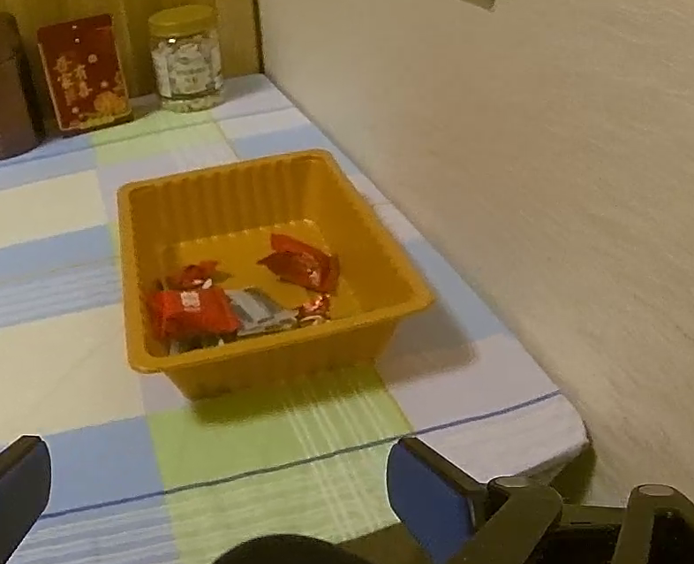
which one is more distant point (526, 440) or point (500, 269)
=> Point (500, 269).
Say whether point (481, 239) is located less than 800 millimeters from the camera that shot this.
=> Yes.
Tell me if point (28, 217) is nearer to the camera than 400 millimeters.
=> No.
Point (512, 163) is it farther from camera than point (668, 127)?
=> Yes.
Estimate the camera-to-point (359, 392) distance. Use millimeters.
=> ~487 millimeters.
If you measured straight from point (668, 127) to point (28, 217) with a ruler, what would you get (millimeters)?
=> ~661 millimeters.
